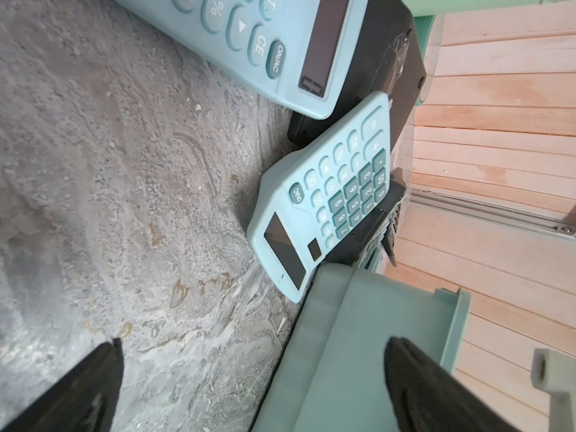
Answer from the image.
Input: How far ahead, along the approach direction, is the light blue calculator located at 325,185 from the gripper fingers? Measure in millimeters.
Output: 120 mm in the pointing direction.
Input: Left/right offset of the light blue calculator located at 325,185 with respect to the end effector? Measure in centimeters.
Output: It's 5.2 cm right.
